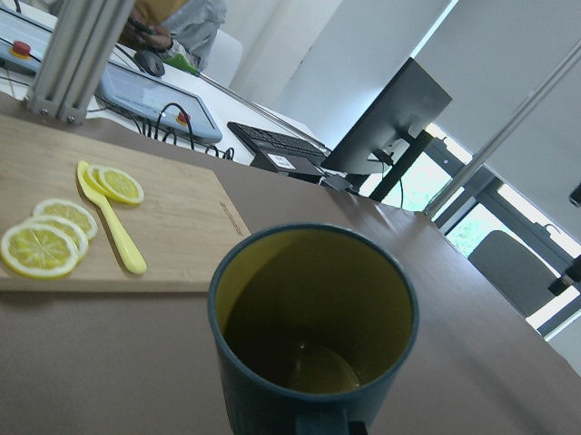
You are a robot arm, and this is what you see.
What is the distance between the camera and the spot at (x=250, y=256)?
175mm
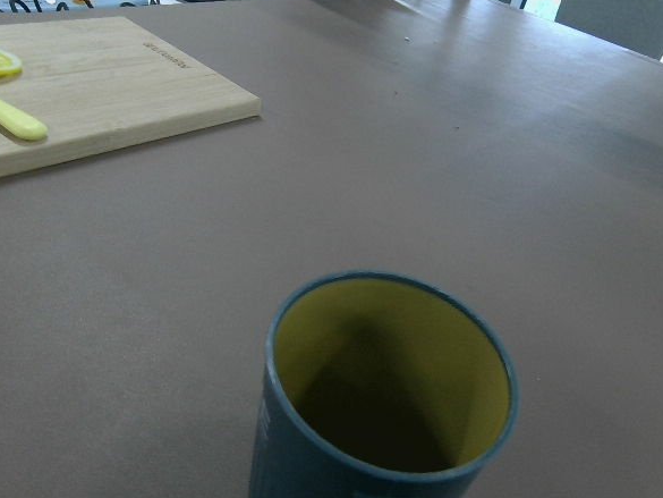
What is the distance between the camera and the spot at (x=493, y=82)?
744mm
